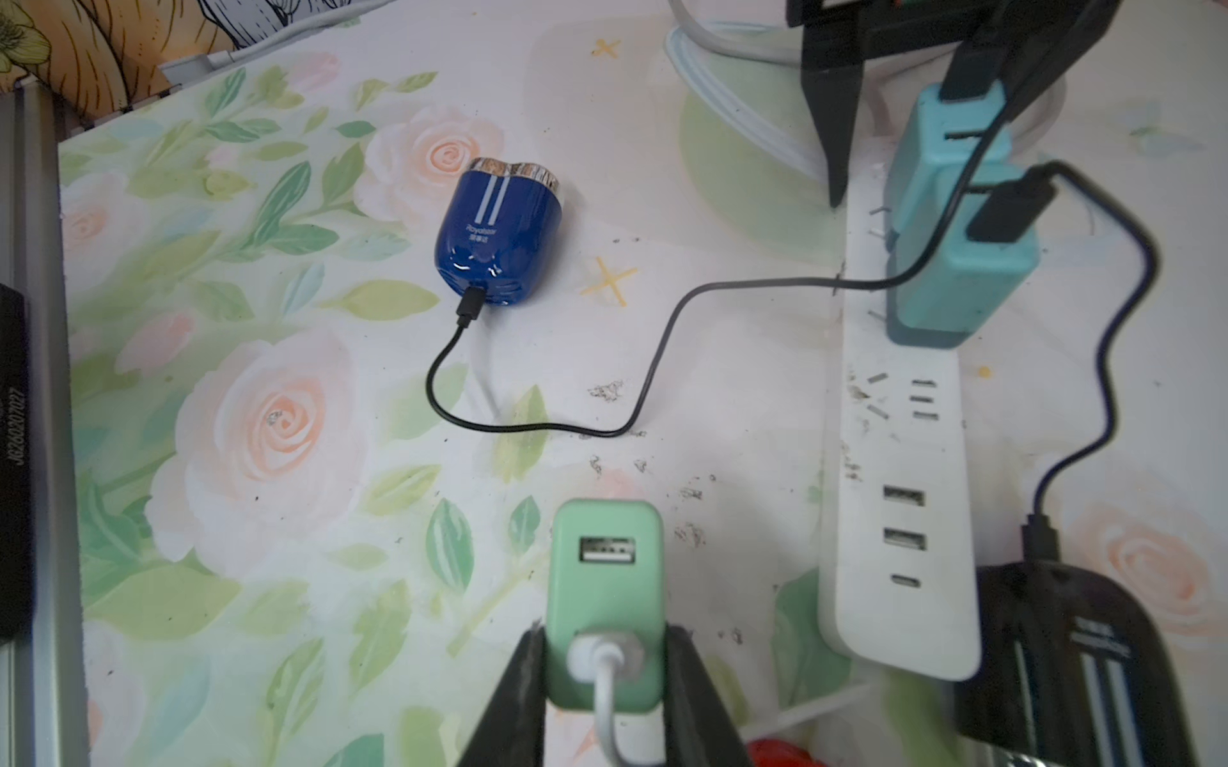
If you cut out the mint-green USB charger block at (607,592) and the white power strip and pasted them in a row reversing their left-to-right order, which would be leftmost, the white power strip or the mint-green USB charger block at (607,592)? the white power strip
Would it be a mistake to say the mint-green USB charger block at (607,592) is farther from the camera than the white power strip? yes
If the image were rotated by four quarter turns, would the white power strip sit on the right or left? right
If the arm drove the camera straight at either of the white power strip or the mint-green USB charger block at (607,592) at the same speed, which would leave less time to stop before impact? the mint-green USB charger block
